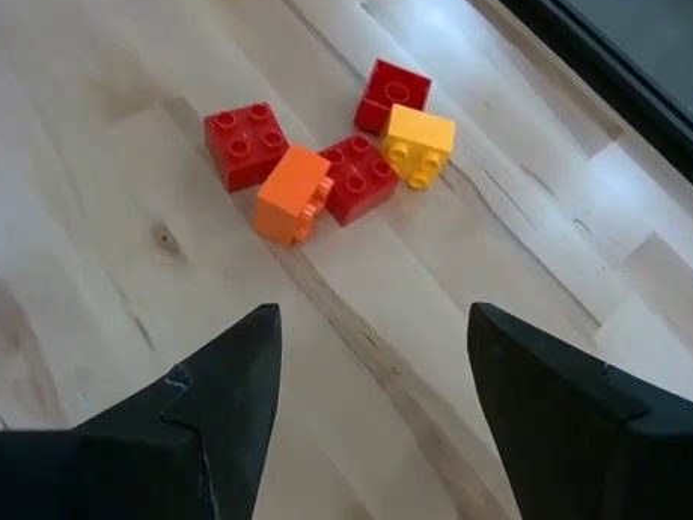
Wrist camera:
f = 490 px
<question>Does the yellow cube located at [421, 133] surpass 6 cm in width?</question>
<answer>No</answer>
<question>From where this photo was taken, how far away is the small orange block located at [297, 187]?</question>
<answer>Depth: 20.5 cm.</answer>
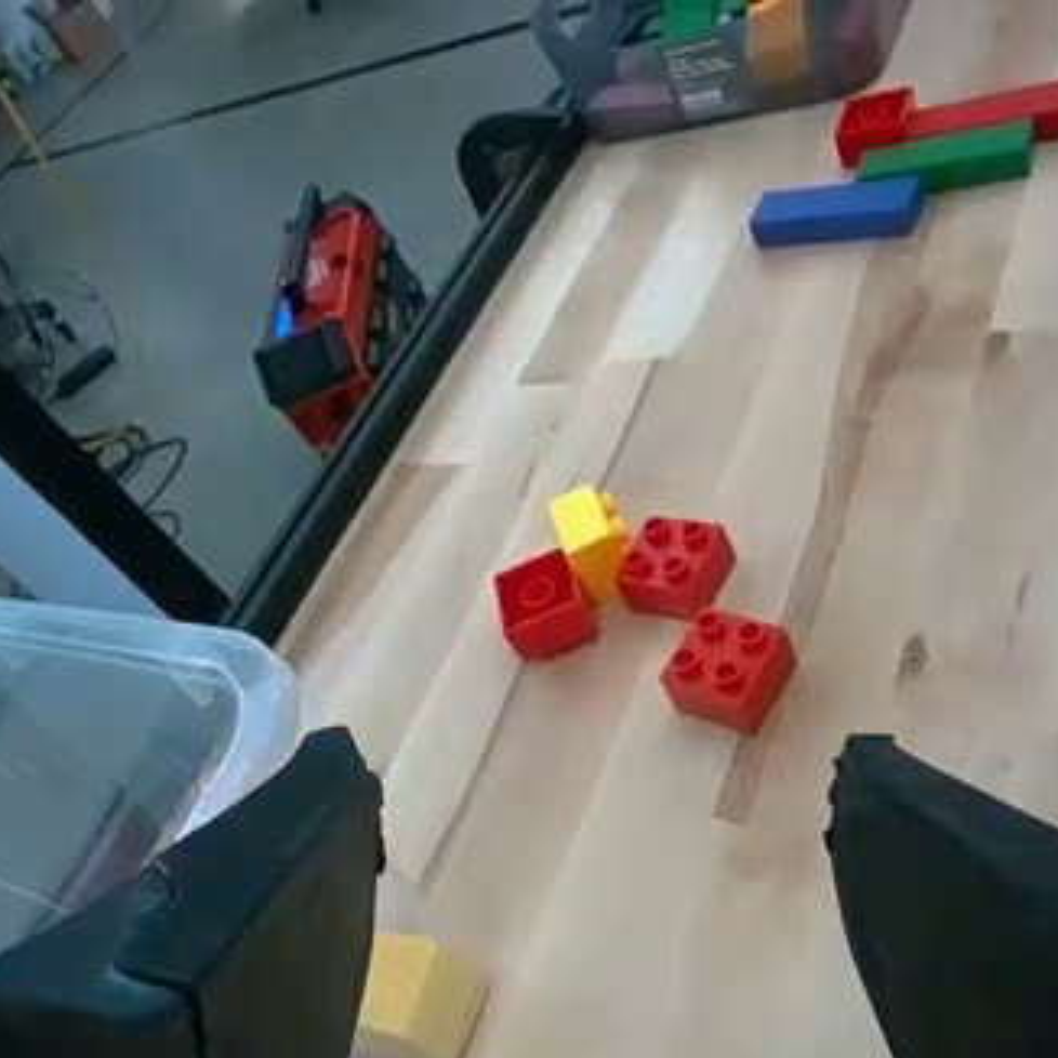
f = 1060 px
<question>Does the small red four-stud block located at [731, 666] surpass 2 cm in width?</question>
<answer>Yes</answer>
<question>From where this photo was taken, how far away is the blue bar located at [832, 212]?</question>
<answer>Depth: 47.9 cm.</answer>
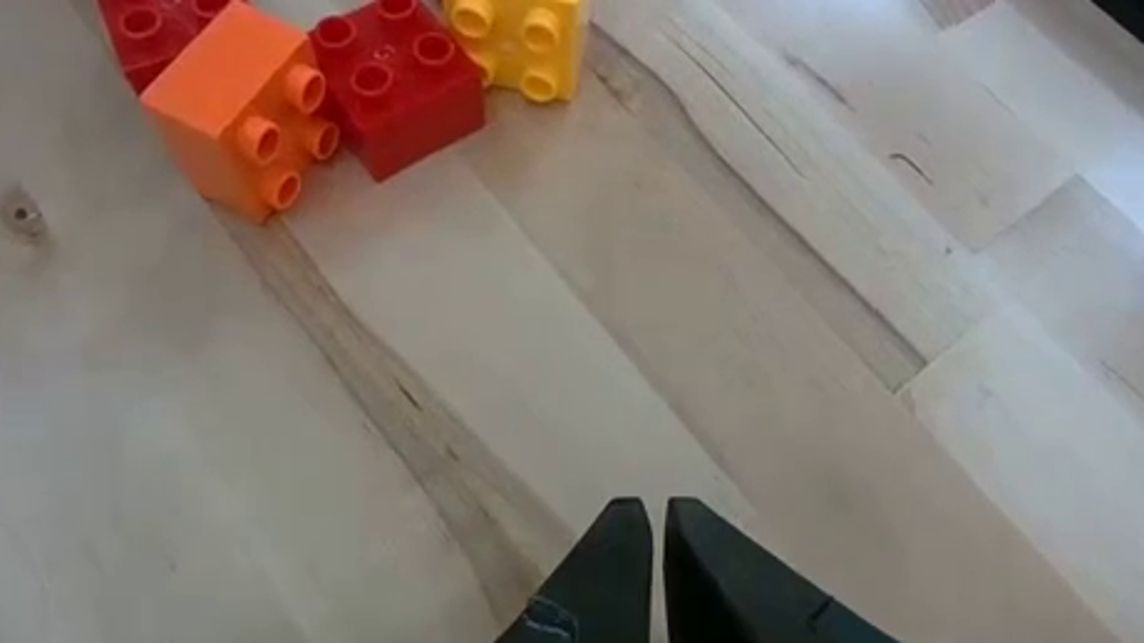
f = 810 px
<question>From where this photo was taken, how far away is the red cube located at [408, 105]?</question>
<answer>Depth: 18.0 cm.</answer>
